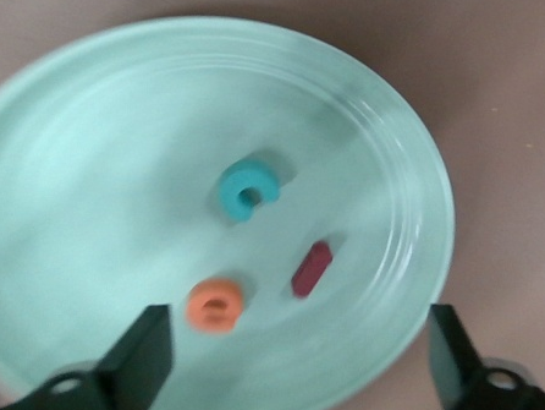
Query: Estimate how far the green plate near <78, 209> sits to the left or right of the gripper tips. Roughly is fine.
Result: Left by 89 millimeters.
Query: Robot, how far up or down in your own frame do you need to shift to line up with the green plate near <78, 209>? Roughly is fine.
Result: Up by 32 millimeters.
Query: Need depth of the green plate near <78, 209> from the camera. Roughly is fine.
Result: 185 millimeters.
